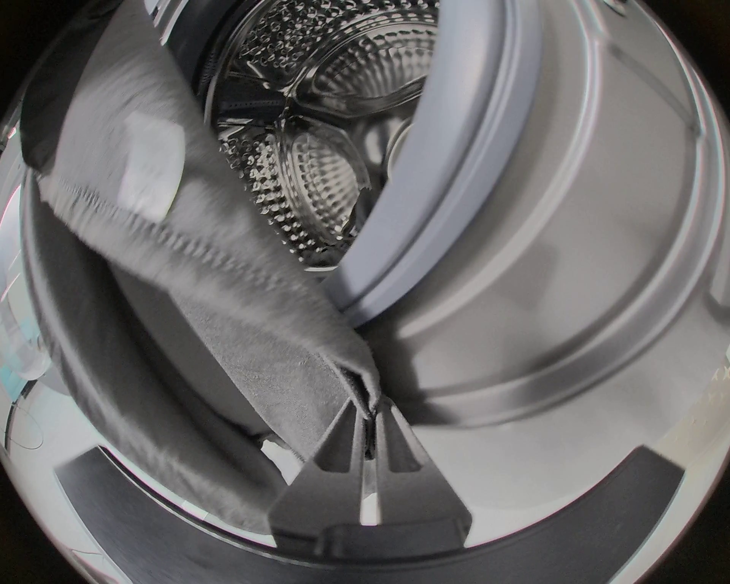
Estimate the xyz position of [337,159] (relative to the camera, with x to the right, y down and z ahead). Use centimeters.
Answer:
(-5.4, -24.8, 32.7)

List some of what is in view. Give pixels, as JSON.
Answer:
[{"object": "steel drum", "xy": [320, 175]}, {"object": "cloth", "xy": [229, 304]}]

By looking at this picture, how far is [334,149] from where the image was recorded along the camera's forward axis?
0.32m

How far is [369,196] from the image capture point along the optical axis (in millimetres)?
263

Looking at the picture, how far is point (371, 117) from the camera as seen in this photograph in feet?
0.87

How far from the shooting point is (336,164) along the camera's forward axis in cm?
33.2

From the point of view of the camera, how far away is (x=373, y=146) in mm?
289

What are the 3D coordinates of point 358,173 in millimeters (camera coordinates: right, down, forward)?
(-13, -210, 320)

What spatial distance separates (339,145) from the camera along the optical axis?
1.018 feet

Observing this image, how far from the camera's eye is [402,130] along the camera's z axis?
9.95 inches

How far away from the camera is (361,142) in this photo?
293 millimetres
